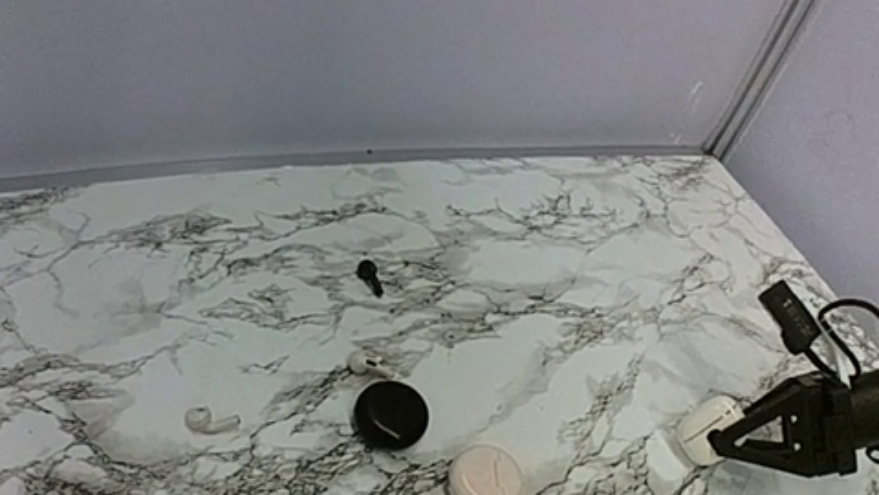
Q1. Let's figure out how wide the glossy black round puck at (390, 417) is. Answer in mm.
A1. approx. 48mm

Q2. How far apart are the glossy black round puck at (390, 417) and the earbud at (365, 363) in real space, point to point (mm)?
A2. approx. 52mm

